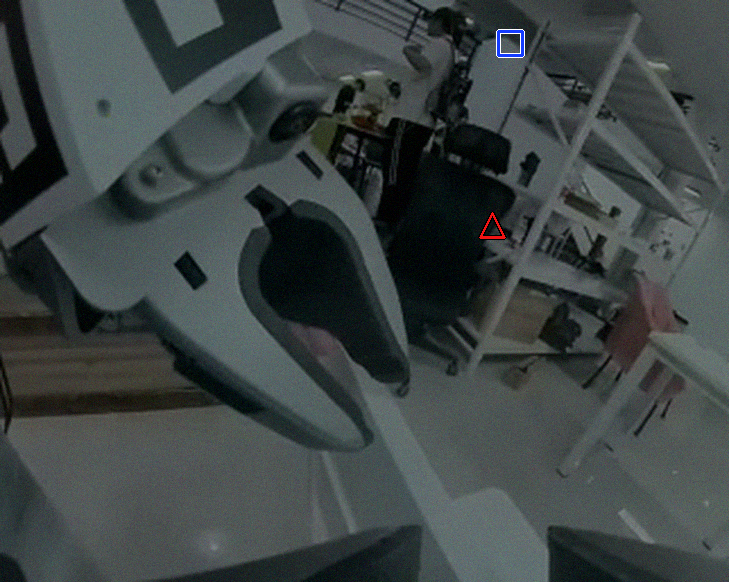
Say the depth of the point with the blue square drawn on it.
6.03 metres
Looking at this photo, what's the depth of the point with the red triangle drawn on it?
1.66 metres
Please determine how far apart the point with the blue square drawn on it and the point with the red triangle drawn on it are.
6.82 metres
